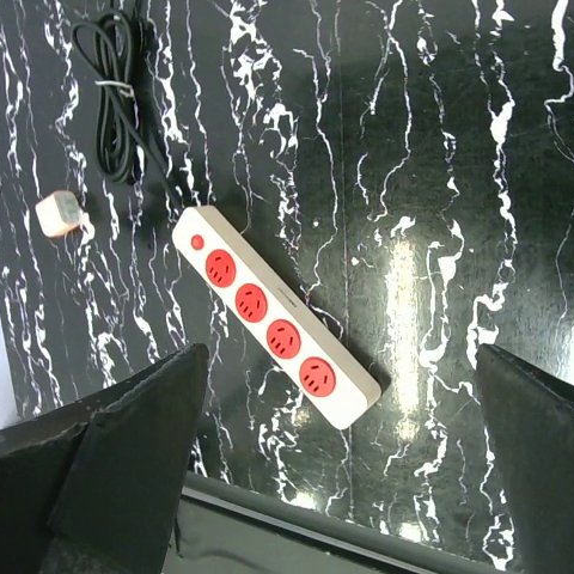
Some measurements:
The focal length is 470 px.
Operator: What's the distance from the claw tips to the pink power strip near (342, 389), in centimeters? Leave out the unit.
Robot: 25.2
